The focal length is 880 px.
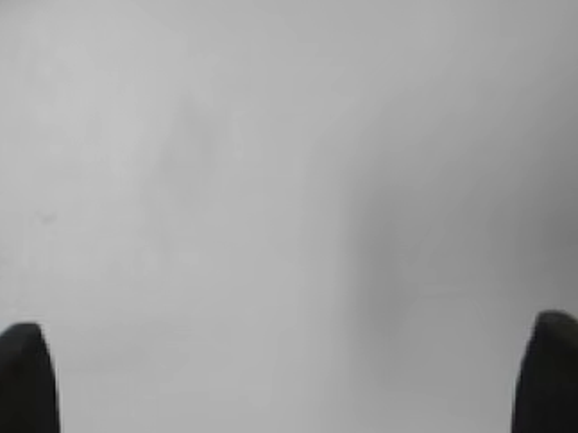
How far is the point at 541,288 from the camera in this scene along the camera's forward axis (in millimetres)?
305

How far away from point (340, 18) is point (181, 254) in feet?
0.32

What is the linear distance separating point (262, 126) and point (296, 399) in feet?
0.32

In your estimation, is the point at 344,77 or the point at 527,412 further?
the point at 344,77

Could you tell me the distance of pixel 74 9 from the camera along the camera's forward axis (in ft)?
0.96

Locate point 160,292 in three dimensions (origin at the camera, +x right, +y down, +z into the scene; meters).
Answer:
(-0.045, 0.027, 0.309)

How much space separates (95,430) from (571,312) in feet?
0.57

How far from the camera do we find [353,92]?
0.29m

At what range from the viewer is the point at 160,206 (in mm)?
304

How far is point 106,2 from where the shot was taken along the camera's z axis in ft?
0.96

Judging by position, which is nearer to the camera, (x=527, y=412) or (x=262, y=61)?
(x=527, y=412)

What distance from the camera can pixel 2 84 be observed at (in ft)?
0.98

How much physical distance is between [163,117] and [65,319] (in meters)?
0.08

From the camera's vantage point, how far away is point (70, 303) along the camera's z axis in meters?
0.31

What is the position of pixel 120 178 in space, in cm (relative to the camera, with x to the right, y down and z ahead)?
(-5.8, -1.3, 30.2)

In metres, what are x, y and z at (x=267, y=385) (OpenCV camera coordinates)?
(-0.008, 0.060, 0.314)

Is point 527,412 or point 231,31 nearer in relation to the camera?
point 527,412

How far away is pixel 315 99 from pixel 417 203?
0.05 m

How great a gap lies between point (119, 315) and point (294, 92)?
100mm

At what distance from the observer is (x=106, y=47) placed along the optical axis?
294 mm

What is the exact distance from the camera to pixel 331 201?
0.30 m
